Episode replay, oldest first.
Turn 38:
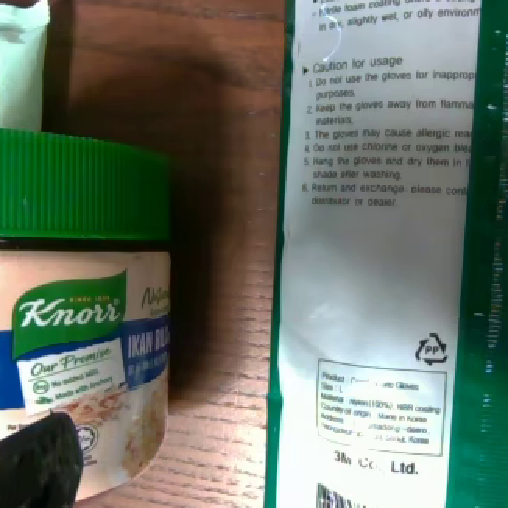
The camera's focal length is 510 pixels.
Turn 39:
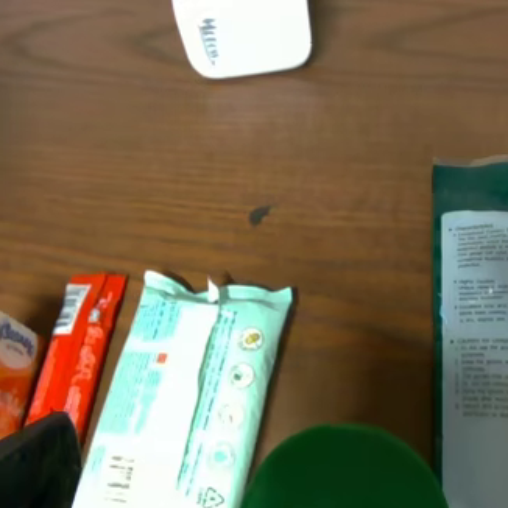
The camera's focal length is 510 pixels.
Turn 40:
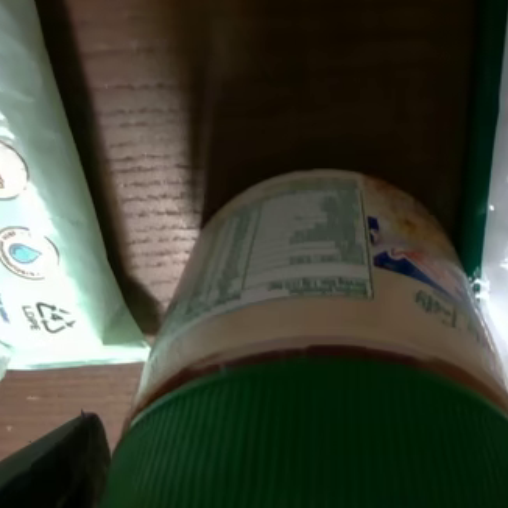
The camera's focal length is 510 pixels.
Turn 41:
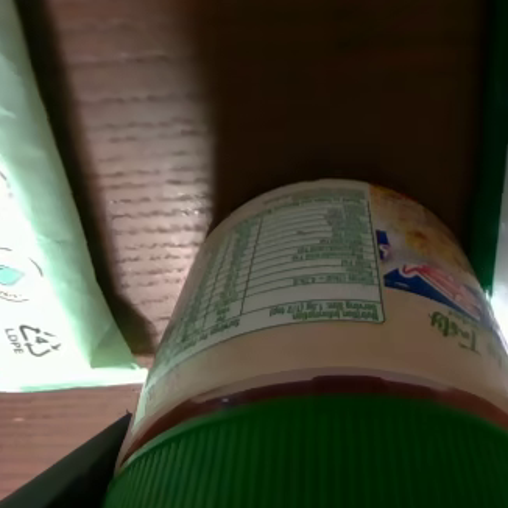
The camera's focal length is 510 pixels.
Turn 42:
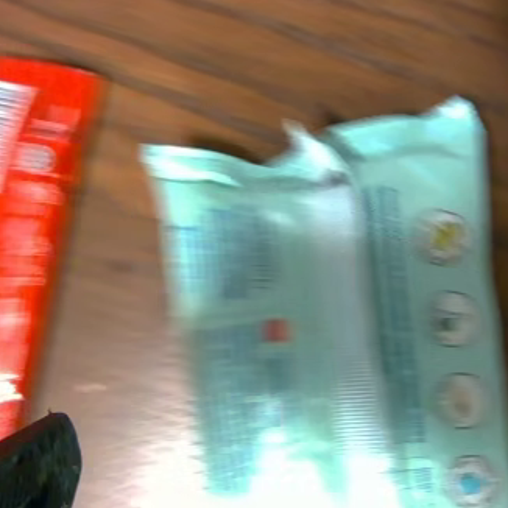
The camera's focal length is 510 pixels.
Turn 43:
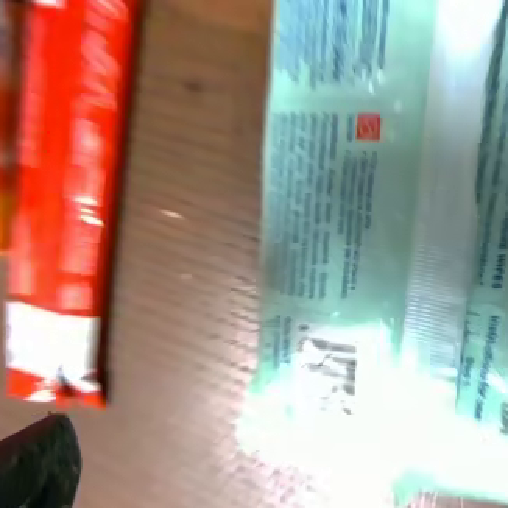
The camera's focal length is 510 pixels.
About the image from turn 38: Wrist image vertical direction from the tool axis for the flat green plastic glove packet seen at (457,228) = up
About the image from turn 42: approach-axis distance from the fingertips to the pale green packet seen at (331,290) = 39 millimeters
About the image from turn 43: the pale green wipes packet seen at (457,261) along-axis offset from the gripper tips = 23 millimeters
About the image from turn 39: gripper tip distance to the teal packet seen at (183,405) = 157 millimeters
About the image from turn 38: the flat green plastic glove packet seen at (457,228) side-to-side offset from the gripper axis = right 33 millimeters
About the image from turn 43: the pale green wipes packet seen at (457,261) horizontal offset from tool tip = right 27 millimeters
